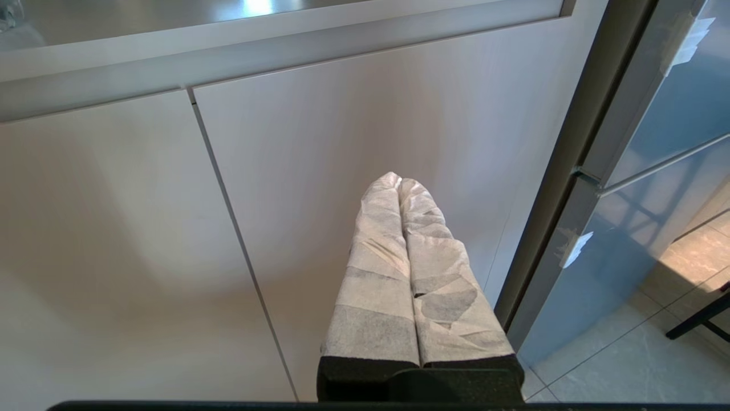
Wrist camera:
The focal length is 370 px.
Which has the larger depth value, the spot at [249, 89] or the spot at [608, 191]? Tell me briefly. The more distant is the spot at [608, 191].
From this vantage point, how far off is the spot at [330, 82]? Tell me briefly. Estimated at 0.382 m.
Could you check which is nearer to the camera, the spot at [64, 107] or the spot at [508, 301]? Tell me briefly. The spot at [64, 107] is closest.
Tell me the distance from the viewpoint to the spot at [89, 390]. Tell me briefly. Looks like 0.507 m.
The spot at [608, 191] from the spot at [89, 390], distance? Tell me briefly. It comes to 0.848 m.
